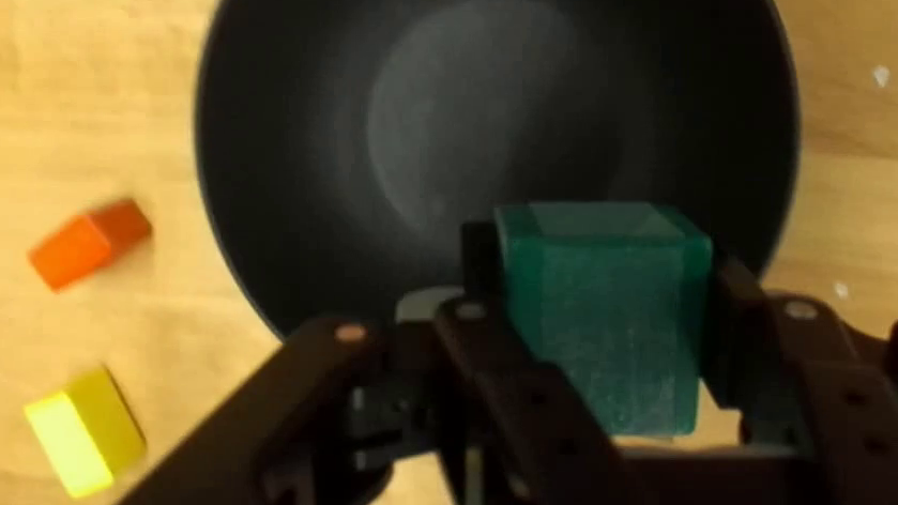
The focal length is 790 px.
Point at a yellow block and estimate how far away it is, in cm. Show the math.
Pixel: (80, 418)
Edges: (64, 388), (113, 481)
Apparent size = sqrt((113 - 64)^2 + (481 - 388)^2) = 105 px
True size ≈ 3.9 cm
Depth = focal length * true size / apparent size = 790 * 3.9 / 105 = 29.3 cm
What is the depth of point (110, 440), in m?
0.295
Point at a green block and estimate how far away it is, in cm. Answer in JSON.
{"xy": [608, 261], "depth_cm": 13.7}
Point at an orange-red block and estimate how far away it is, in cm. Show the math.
Pixel: (104, 231)
Edges: (42, 277), (139, 208)
Apparent size = sqrt((139 - 42)^2 + (277 - 208)^2) = 119 px
True size ≈ 4.1 cm
Depth = focal length * true size / apparent size = 790 * 4.1 / 119 = 27.2 cm
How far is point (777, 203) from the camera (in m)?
0.220
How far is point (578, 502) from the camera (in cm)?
7.7
